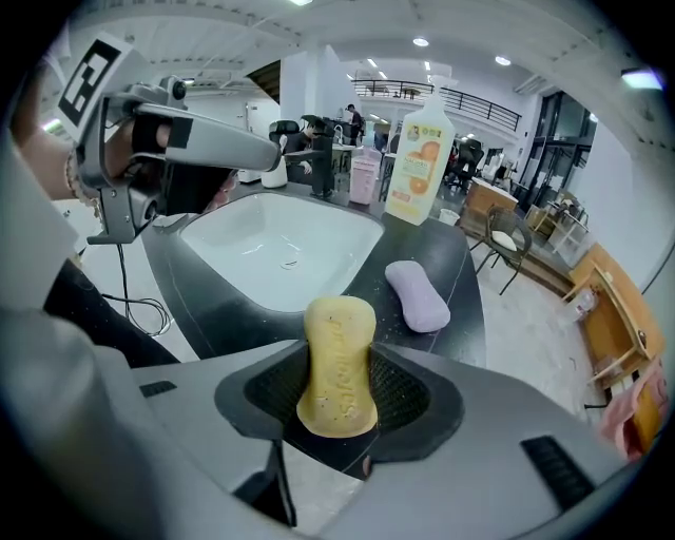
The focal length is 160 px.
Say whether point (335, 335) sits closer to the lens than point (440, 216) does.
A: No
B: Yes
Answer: B
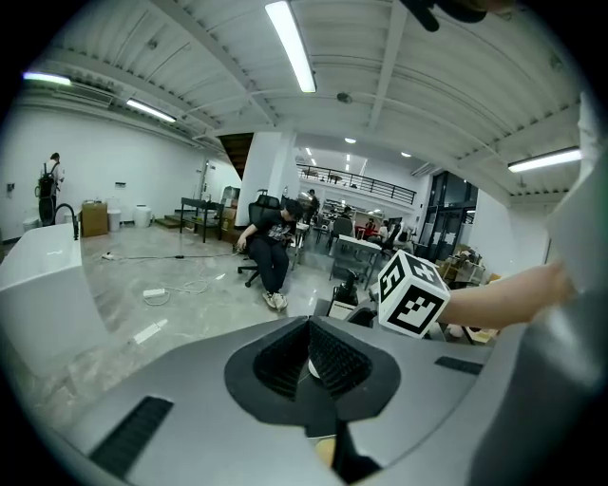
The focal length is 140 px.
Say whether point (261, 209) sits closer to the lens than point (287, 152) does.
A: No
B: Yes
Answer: B
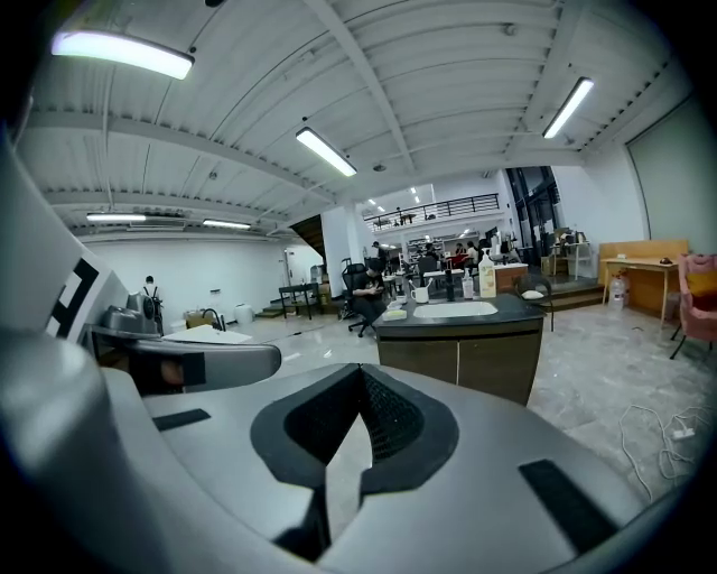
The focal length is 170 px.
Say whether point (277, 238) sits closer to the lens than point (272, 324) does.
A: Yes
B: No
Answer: B
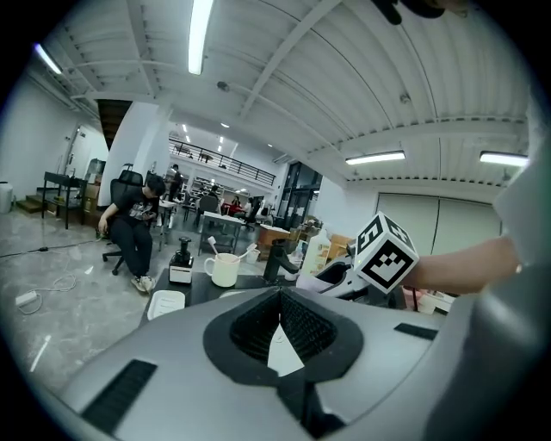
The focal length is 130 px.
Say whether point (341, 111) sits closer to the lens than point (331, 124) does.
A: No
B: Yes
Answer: B
